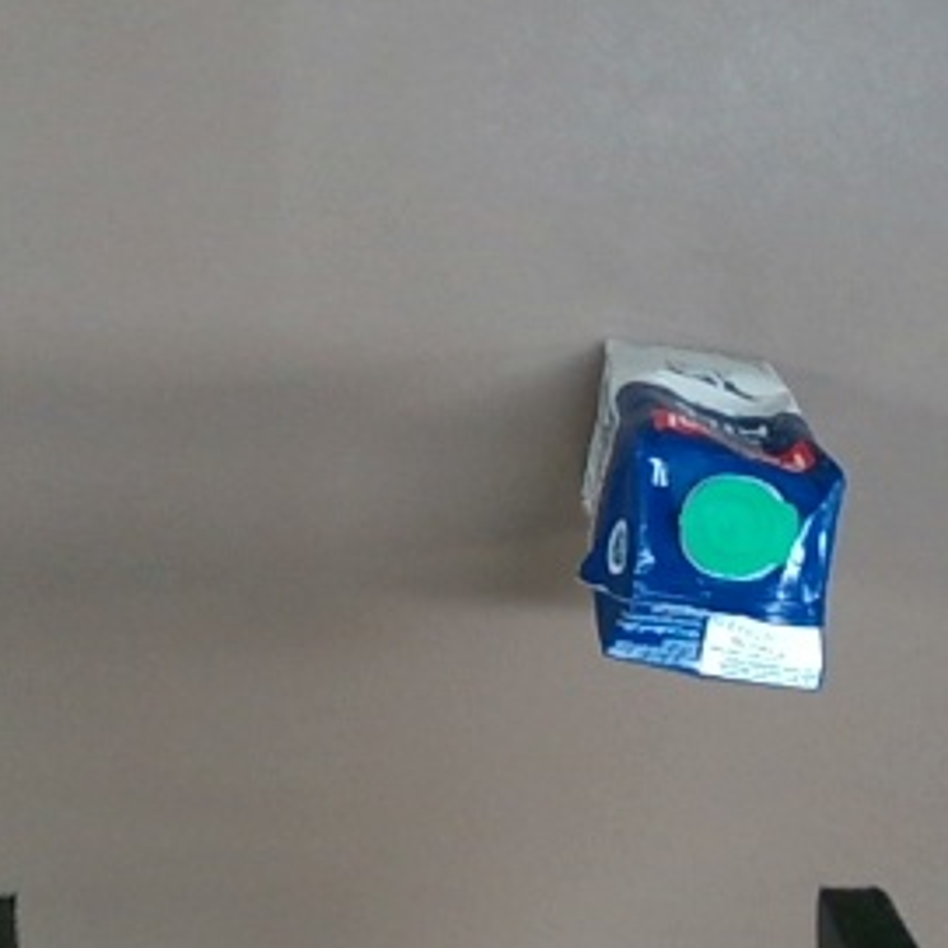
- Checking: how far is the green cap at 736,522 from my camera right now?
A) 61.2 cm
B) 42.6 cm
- B
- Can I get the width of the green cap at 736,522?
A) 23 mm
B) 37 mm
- B
